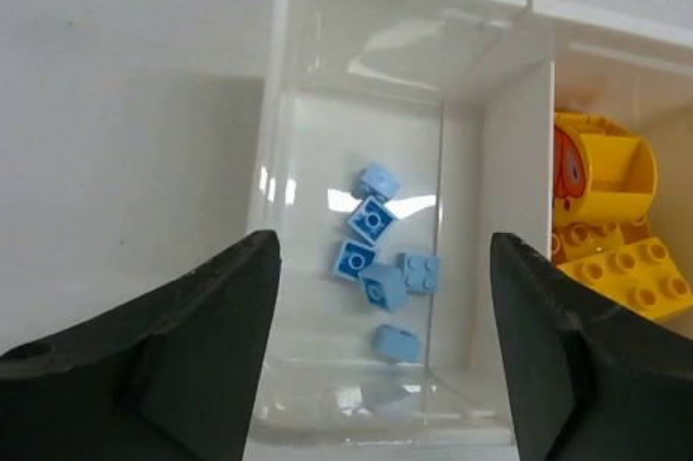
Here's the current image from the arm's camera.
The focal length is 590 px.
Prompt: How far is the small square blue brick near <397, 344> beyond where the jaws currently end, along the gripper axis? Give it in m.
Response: The gripper's remaining advance to be level with the small square blue brick near <397, 344> is 0.021 metres.

